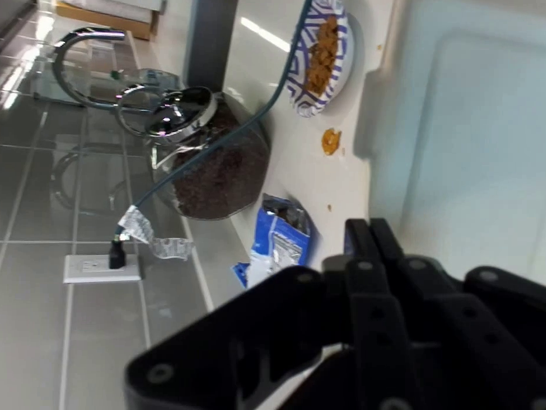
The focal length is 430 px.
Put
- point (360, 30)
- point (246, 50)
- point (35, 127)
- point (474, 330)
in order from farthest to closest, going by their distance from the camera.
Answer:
1. point (35, 127)
2. point (246, 50)
3. point (360, 30)
4. point (474, 330)

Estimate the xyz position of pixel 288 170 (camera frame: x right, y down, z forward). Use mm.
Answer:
(25, -55, 684)

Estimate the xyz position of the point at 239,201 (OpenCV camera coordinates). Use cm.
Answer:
(-6.3, -0.6, 80.4)

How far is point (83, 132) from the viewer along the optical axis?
4.104 feet

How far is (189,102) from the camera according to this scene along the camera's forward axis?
738mm

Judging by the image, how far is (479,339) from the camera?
87 millimetres

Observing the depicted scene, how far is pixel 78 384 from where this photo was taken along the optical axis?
21.24 inches

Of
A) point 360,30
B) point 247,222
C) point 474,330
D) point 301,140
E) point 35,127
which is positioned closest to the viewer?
point 474,330

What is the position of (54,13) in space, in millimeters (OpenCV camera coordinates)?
(-1217, -1071, 2443)

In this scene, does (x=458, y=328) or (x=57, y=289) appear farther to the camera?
(x=57, y=289)

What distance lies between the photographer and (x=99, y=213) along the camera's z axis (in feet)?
2.925

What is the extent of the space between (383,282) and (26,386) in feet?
1.819

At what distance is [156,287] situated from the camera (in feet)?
2.373

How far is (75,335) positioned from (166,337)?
12.2 cm

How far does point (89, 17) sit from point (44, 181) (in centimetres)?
172.7

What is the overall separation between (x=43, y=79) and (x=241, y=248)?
93.1 centimetres

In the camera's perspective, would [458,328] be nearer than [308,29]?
Yes

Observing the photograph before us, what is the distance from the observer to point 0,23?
5.968 feet

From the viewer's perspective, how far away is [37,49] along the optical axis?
1.958 meters

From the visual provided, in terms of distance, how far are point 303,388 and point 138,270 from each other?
0.705 m

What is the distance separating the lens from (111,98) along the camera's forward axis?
140.3cm

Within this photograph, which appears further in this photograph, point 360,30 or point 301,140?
point 301,140

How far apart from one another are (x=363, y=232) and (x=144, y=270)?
0.662 m
